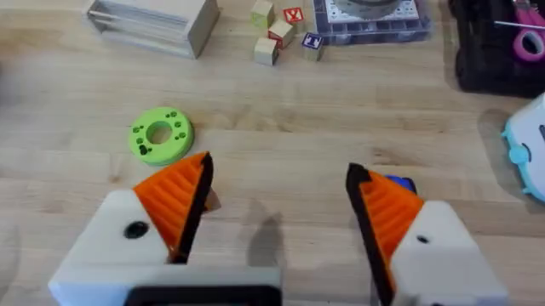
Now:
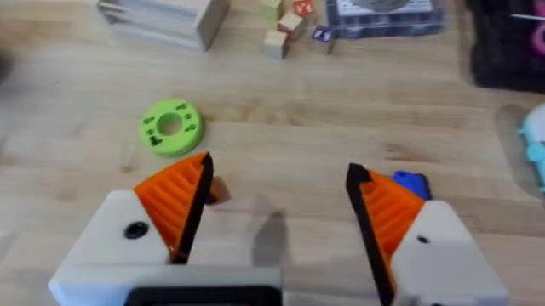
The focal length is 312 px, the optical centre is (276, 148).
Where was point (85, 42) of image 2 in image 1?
[73, 50]
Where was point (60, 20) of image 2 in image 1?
[47, 29]
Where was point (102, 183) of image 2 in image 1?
[92, 193]
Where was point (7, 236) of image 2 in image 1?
out of view
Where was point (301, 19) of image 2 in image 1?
[290, 26]
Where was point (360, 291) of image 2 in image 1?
[354, 297]
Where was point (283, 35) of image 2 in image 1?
[274, 42]
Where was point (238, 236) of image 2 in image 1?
[230, 244]
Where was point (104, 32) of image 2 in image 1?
[92, 40]
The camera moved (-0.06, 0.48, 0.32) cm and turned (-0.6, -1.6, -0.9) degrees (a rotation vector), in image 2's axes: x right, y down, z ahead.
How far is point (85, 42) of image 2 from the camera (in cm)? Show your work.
Match in image 1: (73, 50)
Lens distortion: small
With the camera's turn undone = (73, 50) rotated by (0.6, 1.6, 0.9) degrees = (86, 45)
Shift in y = 45 - 42 = 3 px, too small to triangulate
Depth by eye ≈ 53.5 cm
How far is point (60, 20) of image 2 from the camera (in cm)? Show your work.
Match in image 1: (47, 29)
Lens distortion: small
With the camera's turn undone = (47, 29) rotated by (0.6, 1.6, 0.9) degrees = (61, 24)
Shift in y = 24 - 20 = 4 px, too small to triangulate
Depth by eye ≈ 55.6 cm
